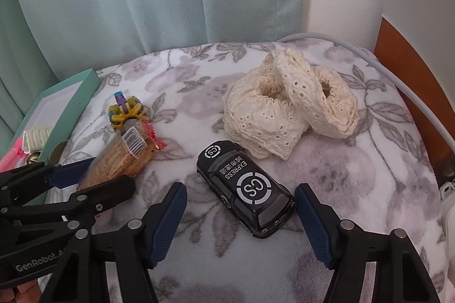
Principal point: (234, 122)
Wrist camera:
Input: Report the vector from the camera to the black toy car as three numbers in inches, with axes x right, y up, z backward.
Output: (0.5, -1.4, -3.7)
